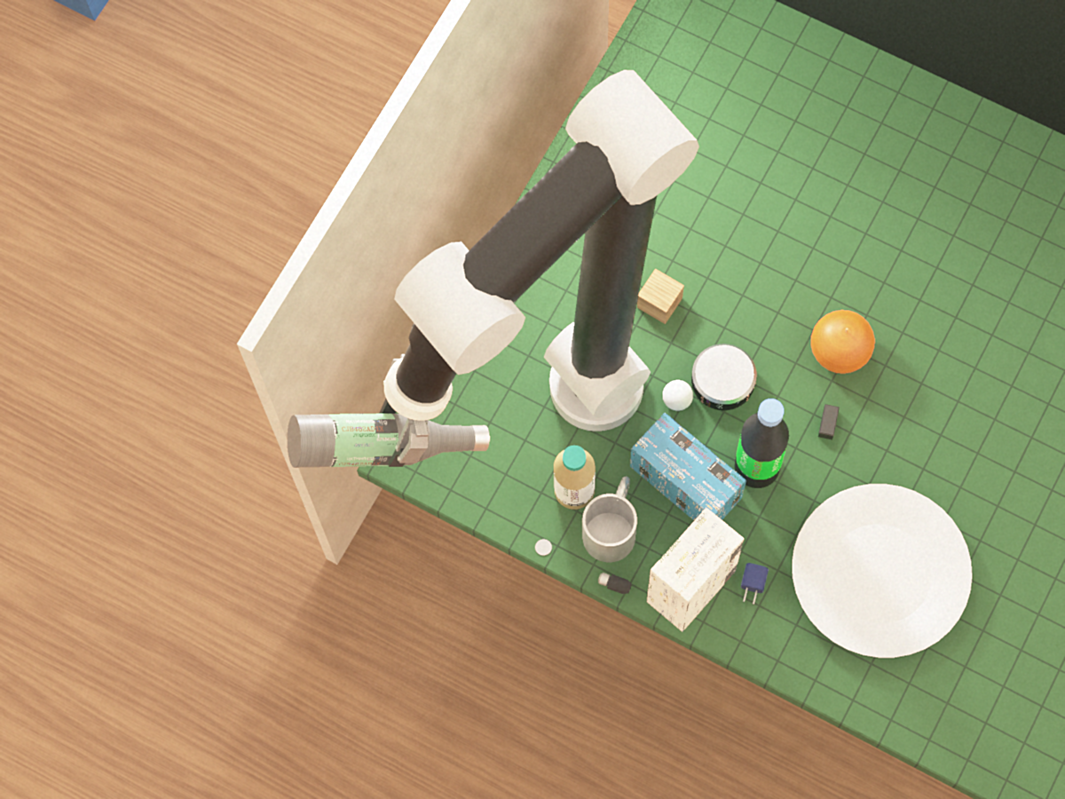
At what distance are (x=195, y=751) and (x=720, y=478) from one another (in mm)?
1083

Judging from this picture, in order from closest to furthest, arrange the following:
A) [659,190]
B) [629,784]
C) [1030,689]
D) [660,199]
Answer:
[659,190]
[1030,689]
[660,199]
[629,784]

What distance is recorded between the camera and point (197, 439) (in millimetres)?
3642

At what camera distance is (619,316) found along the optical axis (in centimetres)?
266.6

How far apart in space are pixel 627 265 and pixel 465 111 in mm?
568

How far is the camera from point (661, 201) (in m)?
3.069

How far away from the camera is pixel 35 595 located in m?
3.563

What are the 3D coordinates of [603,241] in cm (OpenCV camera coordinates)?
(7.9, -17.6, 247.8)

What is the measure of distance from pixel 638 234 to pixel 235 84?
1568mm

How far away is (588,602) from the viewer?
354.1cm

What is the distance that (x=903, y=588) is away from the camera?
113.41 inches

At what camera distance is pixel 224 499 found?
11.839 ft

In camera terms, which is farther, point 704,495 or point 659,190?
point 704,495

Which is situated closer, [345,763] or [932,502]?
[932,502]

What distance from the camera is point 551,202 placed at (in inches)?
90.38

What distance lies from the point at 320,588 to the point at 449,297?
1342mm

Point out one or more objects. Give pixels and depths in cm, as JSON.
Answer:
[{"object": "bottle", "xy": [762, 446], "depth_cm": 278.6}, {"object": "charger", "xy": [754, 579], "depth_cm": 287.1}]

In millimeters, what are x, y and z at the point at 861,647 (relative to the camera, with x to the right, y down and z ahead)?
(419, 316, 2840)
